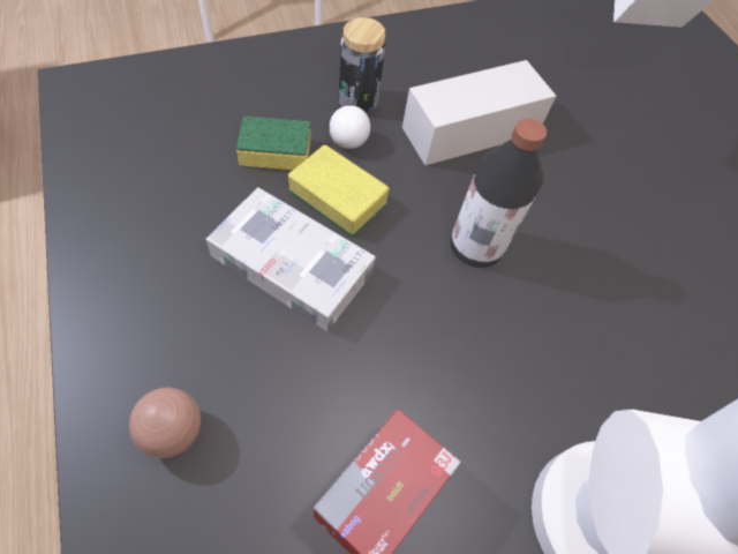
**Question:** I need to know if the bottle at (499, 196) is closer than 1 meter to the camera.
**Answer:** yes

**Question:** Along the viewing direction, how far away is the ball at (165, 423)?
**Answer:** Estimated at 0.485 meters.

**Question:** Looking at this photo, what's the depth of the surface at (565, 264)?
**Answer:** 0.693 meters.

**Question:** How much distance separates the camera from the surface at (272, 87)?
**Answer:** The surface at (272, 87) sits about 0.814 meters away.

